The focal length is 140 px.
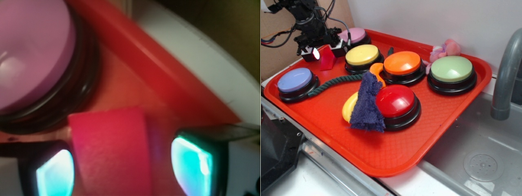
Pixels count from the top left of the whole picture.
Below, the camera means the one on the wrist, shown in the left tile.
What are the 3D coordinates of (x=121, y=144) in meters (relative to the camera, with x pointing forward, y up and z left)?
(0.057, -0.019, 0.001)

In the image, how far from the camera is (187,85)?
6.5cm

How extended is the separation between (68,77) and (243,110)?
10.8 cm

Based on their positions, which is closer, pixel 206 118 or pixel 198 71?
pixel 206 118

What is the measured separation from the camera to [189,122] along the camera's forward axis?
2.99 inches

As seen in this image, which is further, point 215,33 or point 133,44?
point 215,33

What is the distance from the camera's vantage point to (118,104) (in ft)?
0.267

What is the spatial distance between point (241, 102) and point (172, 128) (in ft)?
0.173

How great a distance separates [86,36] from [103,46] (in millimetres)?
23

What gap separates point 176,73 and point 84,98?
5.0cm

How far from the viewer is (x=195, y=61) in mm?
91

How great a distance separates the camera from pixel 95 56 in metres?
0.075

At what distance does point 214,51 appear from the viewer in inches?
3.66

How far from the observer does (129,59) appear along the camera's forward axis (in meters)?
0.082

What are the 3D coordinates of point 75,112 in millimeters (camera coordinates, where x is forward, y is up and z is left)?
(74, -7, 27)

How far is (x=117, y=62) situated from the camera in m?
0.088
